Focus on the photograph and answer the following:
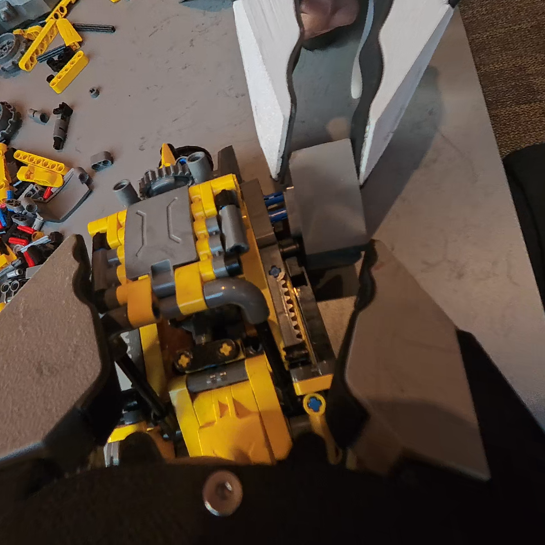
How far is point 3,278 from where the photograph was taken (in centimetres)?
21.1

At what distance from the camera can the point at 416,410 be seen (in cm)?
7.1

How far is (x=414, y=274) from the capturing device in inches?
6.94

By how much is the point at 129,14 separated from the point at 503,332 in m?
0.349

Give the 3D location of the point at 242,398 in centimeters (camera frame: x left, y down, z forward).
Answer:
(1.2, 4.3, 11.4)

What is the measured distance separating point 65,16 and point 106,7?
0.149 feet

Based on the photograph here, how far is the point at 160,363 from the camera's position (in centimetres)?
11.8

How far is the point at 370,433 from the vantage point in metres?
0.069

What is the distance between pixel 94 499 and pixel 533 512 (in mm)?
67

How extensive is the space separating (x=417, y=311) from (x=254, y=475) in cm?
6.4

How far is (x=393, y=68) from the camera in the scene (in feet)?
0.391

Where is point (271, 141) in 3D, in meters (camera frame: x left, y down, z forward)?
(0.002, -0.051, 0.127)

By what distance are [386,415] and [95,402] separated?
2.29 inches

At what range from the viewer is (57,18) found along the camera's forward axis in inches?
10.77

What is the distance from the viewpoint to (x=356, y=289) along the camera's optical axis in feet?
0.585

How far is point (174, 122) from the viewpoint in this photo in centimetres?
22.5

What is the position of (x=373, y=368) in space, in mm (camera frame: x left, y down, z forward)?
(-22, 21, 79)
